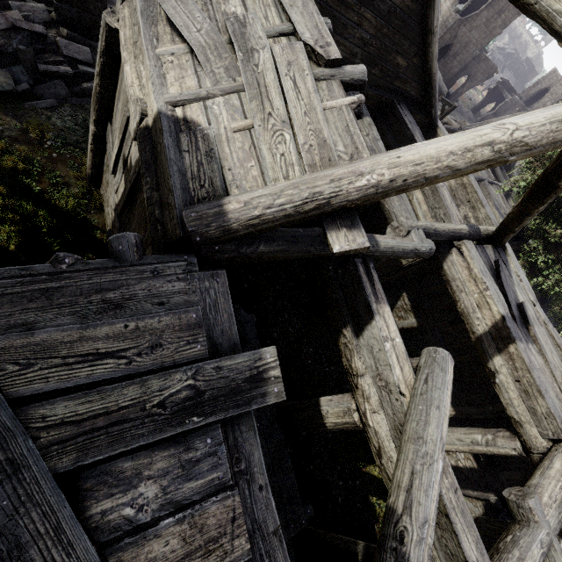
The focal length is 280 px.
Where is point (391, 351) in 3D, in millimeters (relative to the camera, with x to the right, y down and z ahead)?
(1508, 967, 3846)

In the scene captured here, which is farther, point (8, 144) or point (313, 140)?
point (8, 144)

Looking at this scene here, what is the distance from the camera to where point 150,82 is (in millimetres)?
3602

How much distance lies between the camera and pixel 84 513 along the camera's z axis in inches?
74.0

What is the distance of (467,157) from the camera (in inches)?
115

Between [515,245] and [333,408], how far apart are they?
16.1 metres

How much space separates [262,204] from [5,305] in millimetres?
2243

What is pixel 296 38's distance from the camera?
13.0ft

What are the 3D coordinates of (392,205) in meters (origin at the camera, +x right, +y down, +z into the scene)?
(2.25, -1.53, 5.65)

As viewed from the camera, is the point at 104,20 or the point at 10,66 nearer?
the point at 104,20

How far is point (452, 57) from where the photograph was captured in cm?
3562

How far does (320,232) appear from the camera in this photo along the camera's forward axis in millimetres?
3918

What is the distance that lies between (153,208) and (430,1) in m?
7.29

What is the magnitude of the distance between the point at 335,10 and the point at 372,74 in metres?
1.96

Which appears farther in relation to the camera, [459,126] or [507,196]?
[507,196]

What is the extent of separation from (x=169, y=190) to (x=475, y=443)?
8398 millimetres

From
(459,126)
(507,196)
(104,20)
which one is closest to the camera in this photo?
(104,20)

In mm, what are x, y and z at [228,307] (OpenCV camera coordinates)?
(-522, 268, 2809)

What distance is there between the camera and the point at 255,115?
3361mm

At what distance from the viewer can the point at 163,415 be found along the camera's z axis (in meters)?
2.17

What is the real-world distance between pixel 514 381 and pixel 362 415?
13.7 feet

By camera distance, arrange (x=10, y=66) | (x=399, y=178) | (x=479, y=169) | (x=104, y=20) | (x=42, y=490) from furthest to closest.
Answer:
(x=10, y=66) > (x=104, y=20) > (x=479, y=169) > (x=399, y=178) > (x=42, y=490)

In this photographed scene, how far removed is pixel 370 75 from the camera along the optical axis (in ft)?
23.4
